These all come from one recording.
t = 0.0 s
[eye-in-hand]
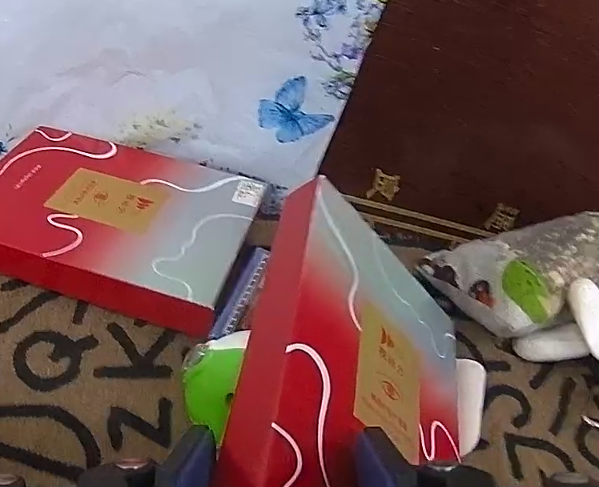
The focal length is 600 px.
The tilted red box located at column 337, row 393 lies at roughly 0.16 meters from the camera.
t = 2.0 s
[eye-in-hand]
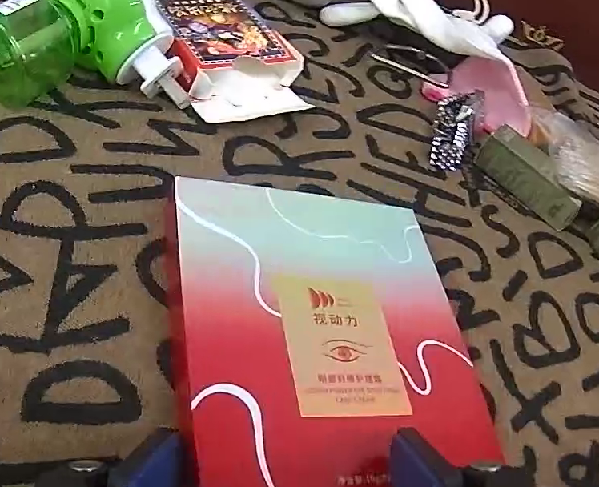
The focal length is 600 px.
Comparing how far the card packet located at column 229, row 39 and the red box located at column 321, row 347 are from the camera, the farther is the card packet.
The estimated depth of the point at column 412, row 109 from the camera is 0.33 meters.
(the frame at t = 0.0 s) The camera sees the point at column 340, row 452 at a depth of 0.14 meters.
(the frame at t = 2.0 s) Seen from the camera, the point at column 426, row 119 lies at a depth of 0.33 meters.
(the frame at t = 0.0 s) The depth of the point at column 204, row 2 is 0.27 meters.
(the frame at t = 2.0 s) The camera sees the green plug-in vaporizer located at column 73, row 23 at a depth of 0.23 meters.
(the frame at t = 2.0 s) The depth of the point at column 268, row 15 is 0.35 meters.
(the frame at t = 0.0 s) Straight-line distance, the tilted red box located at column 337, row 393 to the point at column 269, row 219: 0.18 meters.
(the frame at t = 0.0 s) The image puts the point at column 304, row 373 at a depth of 0.15 meters.
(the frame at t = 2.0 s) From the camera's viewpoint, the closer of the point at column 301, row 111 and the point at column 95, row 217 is the point at column 95, row 217.
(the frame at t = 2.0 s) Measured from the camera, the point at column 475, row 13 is 0.37 meters away.
